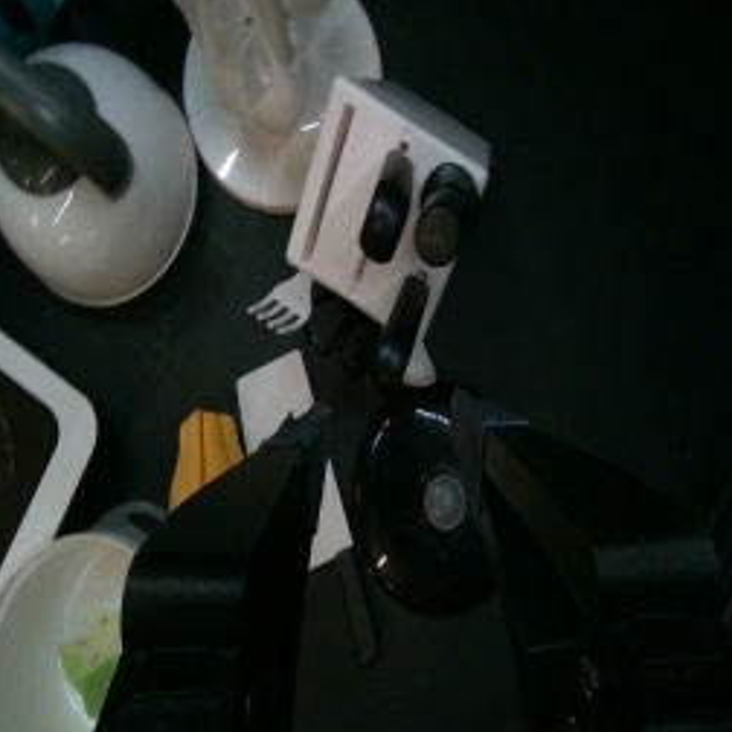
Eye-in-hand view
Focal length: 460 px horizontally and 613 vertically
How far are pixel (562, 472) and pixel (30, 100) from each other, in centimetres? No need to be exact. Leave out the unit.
24

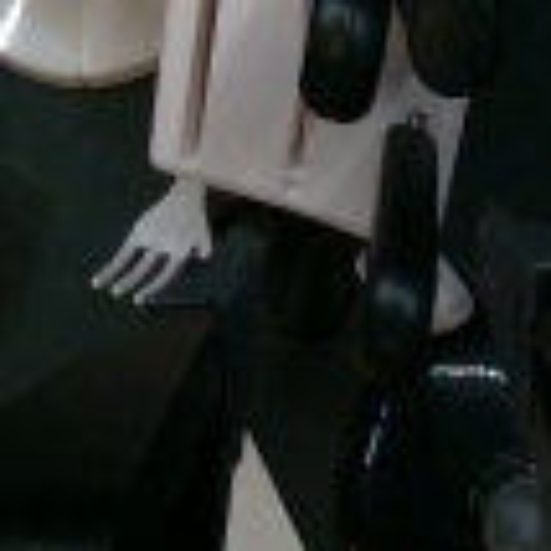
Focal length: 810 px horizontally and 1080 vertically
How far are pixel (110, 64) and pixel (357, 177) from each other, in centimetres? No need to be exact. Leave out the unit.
13

